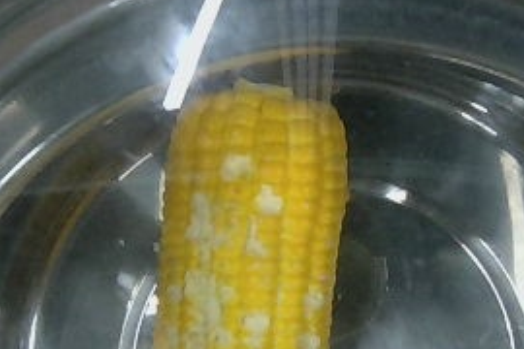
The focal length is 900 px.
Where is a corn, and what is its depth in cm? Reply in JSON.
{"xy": [253, 204], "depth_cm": 22.9}
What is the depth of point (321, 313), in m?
0.24
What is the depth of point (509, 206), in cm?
27.4
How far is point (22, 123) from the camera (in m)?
0.20
